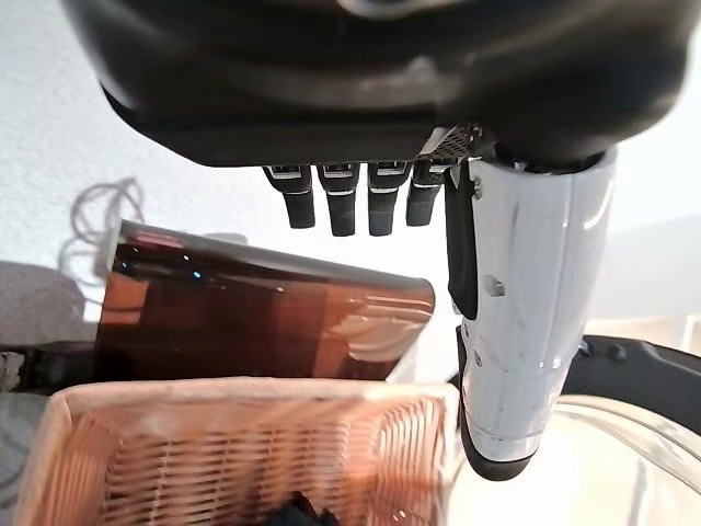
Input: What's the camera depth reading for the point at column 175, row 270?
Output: 0.208 m
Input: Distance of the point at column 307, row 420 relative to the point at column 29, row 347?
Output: 0.319 m
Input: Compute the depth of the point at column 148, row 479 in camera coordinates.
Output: 0.195 m
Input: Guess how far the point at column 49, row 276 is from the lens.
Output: 0.374 m
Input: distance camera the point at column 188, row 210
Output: 0.458 m
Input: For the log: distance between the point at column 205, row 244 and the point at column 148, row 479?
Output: 0.135 m
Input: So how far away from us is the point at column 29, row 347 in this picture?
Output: 0.346 m
